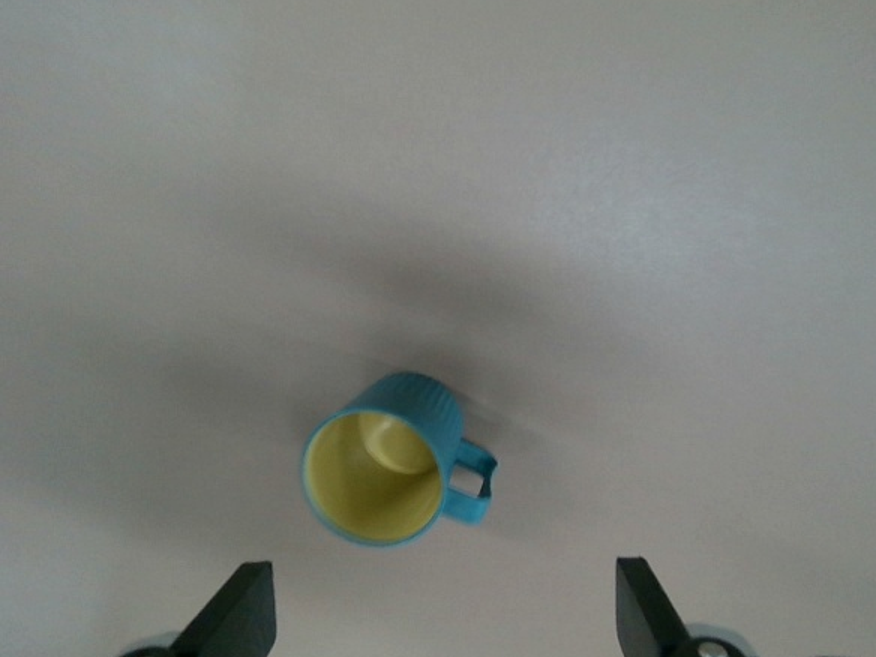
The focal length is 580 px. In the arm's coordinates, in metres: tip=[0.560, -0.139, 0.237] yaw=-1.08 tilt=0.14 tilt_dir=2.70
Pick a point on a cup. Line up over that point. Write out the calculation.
Cup: at (381, 459)
Where the gripper would land: (503, 375)
Gap right in the image ≈ -0.086 m
Gap up in the image ≈ -0.061 m
Image right, in the arm's axes = (cos(yaw), sin(yaw)) = (cos(-1.08), sin(-1.08)) = (0.471, -0.882)
Image up, in the arm's axes = (-sin(yaw), cos(yaw)) = (0.882, 0.471)
Move = gap right × image right + gap up × image up = -0.086 × (0.471, -0.882) + (-0.061) × (0.882, 0.471) = (-0.094, 0.047) m
New position = tip + move = (0.560, -0.139) + (-0.094, 0.047) = (0.466, -0.092) m
Length of the move = √((-0.094)² + 0.047²) = 0.105 m
Lined up before moving (within 0.02 m)? 0.105 ≥ 0.02, so no
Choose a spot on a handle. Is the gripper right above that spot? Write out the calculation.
Handle: at (468, 509)
Where the gripper would land: (503, 375)
Gap right in the image ≈ -0.020 m
Gap up in the image ≈ -0.077 m
Image right, in the arm's axes = (cos(yaw), sin(yaw)) = (cos(-1.08), sin(-1.08)) = (0.471, -0.882)
Image up, in the arm's axes = (-sin(yaw), cos(yaw)) = (0.882, 0.471)
Move = gap right × image right + gap up × image up = -0.020 × (0.471, -0.882) + (-0.077) × (0.882, 0.471) = (-0.077, -0.019) m
New position = tip + move = (0.560, -0.139) + (-0.077, -0.019) = (0.483, -0.158) m
Length of the move = √((-0.077)² + (-0.019)²) = 0.079 m
Lined up (within 0.02 m)? 0.079 ≥ 0.02, so no
